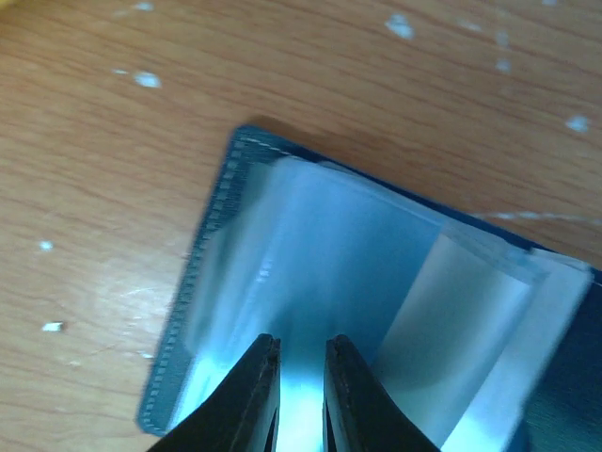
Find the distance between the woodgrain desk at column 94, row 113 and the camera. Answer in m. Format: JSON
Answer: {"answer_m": 0.103}
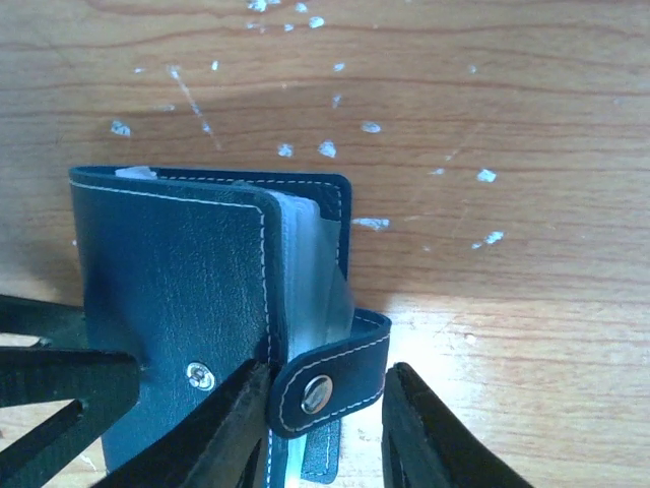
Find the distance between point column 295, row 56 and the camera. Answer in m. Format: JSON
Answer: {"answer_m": 0.109}
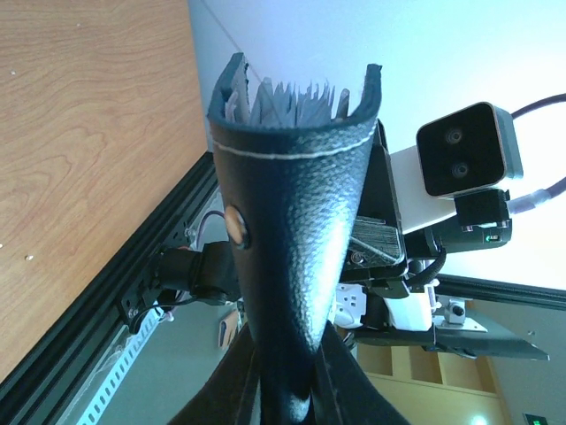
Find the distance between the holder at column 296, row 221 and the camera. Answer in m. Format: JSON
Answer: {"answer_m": 0.051}
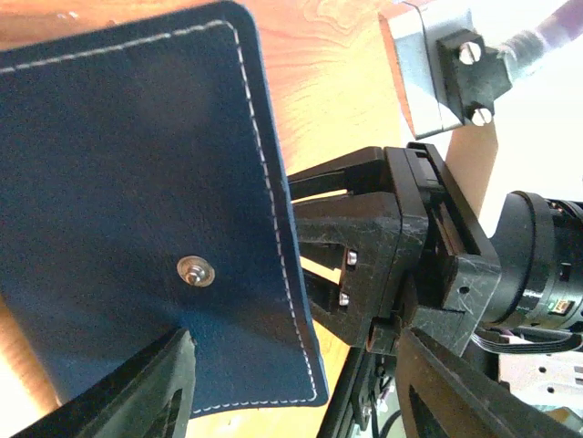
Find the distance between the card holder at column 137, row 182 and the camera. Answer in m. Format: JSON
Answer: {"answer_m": 0.079}
